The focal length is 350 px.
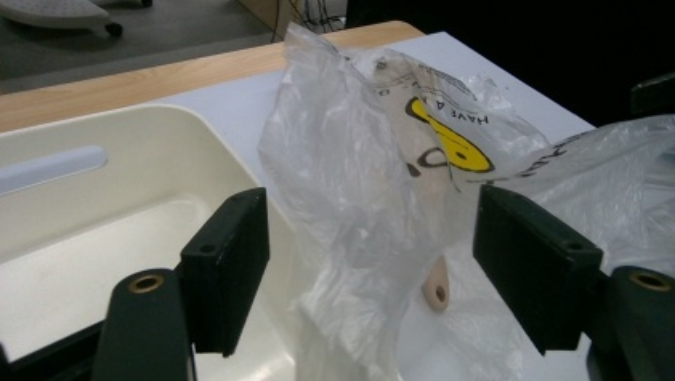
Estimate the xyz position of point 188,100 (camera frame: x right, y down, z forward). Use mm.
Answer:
(-169, -103, 392)

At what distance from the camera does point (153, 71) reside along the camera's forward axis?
1.467 ft

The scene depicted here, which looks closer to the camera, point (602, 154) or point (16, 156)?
point (16, 156)

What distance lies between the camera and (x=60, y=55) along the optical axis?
1341 mm

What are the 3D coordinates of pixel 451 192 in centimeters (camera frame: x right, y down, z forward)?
(10.2, 0.2, 31.3)

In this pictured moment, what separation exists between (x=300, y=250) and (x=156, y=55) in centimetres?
157.6

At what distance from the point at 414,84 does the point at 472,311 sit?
25.3 cm

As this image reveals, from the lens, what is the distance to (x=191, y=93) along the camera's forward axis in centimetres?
40.1

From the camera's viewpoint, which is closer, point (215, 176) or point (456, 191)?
point (215, 176)

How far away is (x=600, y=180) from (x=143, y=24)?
1882mm

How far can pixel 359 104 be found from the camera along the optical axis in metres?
0.322

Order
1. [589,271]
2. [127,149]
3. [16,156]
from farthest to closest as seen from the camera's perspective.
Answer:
[127,149] > [16,156] > [589,271]

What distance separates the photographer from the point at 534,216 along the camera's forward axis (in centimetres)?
7.9

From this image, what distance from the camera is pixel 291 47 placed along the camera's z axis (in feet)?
1.226

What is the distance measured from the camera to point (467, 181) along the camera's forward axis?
321 mm

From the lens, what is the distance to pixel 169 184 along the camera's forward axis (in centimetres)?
28.4

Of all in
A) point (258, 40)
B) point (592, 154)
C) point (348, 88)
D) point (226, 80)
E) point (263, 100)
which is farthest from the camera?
point (258, 40)

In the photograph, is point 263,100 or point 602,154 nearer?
point 602,154

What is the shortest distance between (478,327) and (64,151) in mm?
319

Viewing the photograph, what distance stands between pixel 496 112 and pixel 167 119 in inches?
14.59

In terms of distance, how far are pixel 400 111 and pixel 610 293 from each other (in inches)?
12.84

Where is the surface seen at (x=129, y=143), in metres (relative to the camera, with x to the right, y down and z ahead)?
(-0.147, -0.033, 0.242)

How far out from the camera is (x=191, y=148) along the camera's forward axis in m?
0.257
